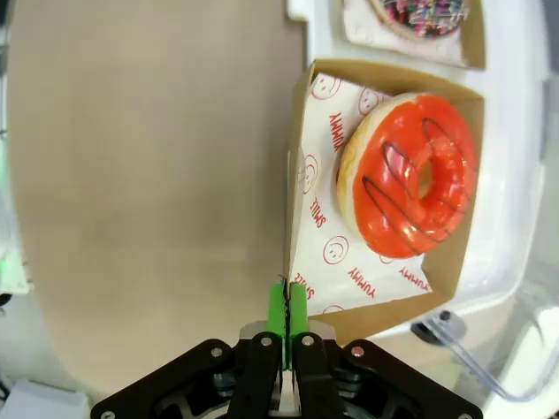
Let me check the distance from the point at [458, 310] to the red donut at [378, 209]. ~254 millimeters
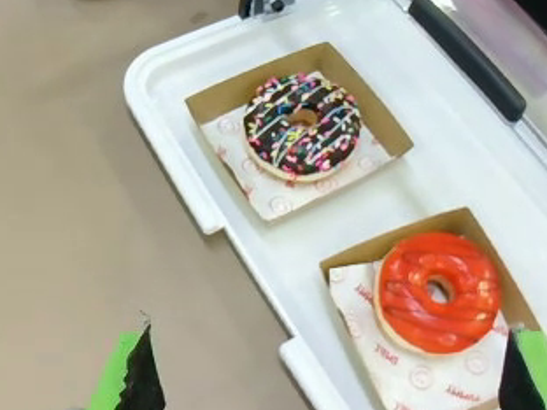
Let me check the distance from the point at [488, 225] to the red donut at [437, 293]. ~94 millimeters
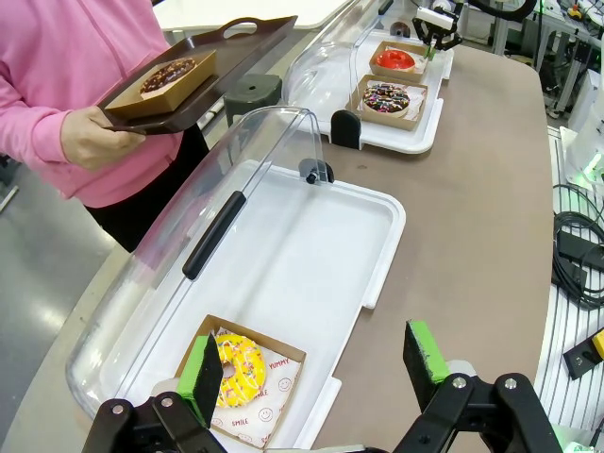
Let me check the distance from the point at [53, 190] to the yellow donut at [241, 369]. ~2560 millimeters
